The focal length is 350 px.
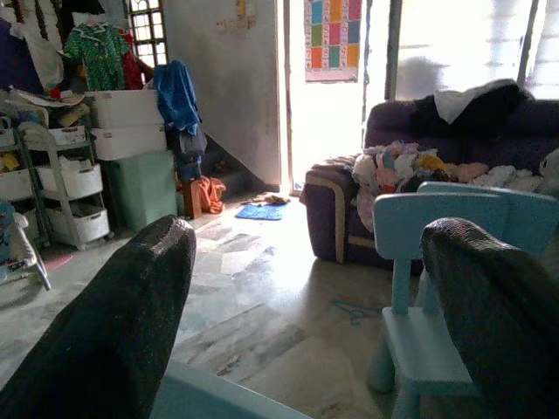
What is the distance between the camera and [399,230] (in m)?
1.018

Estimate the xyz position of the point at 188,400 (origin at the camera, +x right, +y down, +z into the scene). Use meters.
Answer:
(-0.098, 0.207, 0.380)

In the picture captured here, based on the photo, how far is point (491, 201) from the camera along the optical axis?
984 millimetres

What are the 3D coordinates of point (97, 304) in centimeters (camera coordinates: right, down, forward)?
(-3.2, 1.7, 6.3)

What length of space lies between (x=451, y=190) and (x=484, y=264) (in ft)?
3.673

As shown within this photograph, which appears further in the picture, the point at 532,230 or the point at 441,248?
the point at 532,230

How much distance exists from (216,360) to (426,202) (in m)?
0.936

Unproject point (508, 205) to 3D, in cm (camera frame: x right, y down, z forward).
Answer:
(64.1, -0.5, 99.1)

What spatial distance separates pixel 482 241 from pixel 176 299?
7.2 centimetres

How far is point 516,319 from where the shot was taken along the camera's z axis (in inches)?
2.57

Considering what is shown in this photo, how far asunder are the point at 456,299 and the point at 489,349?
0.041 ft

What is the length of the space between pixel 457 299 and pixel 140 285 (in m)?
0.070

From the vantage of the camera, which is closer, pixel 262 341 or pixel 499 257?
pixel 499 257

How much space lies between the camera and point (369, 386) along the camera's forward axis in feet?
3.908

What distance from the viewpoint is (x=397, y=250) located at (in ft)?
3.398

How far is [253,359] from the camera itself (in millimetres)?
1331

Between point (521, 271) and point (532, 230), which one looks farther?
point (532, 230)

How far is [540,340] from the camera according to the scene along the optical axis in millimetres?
62

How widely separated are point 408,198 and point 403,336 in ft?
1.258

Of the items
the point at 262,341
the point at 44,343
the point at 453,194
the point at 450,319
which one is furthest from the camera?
the point at 262,341

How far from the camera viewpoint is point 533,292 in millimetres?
63

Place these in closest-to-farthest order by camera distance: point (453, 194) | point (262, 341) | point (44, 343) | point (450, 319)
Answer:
point (44, 343)
point (450, 319)
point (453, 194)
point (262, 341)

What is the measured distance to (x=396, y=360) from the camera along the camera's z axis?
0.916 metres
